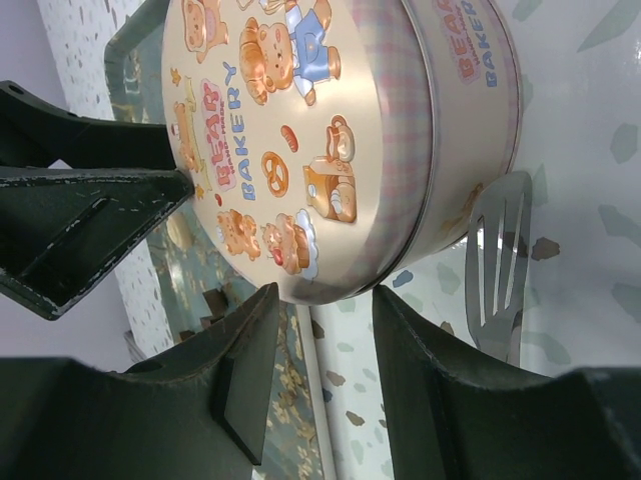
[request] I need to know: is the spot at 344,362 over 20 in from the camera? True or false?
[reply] False.
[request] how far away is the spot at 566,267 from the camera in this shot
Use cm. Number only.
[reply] 14.2
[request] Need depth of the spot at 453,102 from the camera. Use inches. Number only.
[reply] 4.2
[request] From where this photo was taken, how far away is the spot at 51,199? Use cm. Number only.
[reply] 16.4
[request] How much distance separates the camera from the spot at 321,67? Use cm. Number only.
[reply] 10.3
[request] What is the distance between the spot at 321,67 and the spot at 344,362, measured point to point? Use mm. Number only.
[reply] 207
